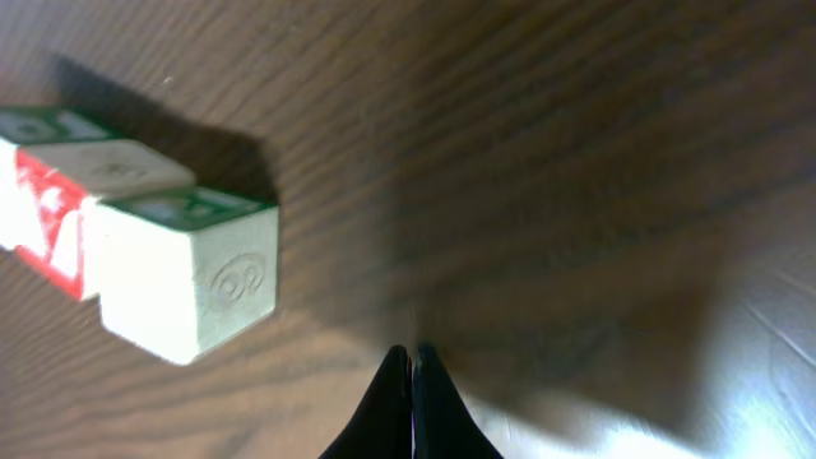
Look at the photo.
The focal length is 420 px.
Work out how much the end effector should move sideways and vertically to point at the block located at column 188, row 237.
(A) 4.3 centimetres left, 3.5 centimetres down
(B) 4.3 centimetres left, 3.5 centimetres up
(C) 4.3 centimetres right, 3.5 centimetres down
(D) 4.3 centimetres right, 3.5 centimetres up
B
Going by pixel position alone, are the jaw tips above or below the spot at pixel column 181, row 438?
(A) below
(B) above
B
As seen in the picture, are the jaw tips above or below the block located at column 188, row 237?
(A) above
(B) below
B
